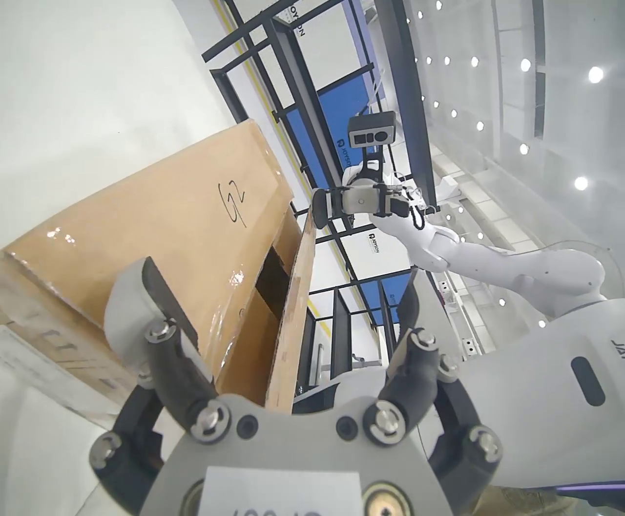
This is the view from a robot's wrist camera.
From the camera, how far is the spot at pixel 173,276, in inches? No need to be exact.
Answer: 5
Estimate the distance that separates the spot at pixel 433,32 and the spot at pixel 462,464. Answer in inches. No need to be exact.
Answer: 251
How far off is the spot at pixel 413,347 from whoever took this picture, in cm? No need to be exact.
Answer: 8
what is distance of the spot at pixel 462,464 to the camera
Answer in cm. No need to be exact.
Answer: 6
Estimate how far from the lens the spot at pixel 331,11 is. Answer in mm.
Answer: 2075
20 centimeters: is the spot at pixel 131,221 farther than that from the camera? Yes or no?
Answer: No
